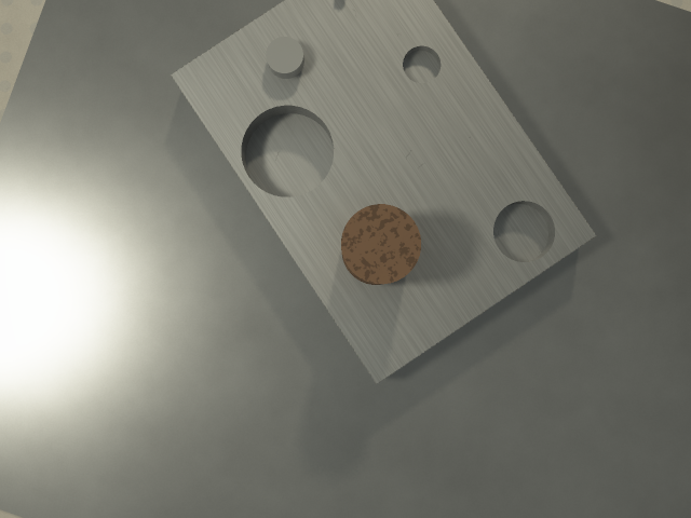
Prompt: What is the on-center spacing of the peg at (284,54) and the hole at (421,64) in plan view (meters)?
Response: 0.078 metres

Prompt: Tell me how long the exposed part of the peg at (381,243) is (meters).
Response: 0.052 metres

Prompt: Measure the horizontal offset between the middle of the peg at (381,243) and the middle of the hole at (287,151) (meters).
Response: 0.076 metres

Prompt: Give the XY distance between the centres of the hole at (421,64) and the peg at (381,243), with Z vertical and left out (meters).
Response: 0.110 metres

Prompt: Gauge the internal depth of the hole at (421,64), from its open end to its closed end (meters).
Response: 0.007 metres

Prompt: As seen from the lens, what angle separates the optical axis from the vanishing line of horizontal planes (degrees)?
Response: 87 degrees

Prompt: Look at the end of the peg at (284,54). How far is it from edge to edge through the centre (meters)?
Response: 0.021 metres

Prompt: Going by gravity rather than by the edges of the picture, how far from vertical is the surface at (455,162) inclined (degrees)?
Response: 90 degrees

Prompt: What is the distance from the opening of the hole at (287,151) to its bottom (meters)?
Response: 0.017 metres

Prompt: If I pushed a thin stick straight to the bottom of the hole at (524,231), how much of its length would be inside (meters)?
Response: 0.012 metres

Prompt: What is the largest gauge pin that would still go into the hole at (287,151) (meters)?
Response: 0.053 metres

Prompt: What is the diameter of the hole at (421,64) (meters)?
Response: 0.022 metres

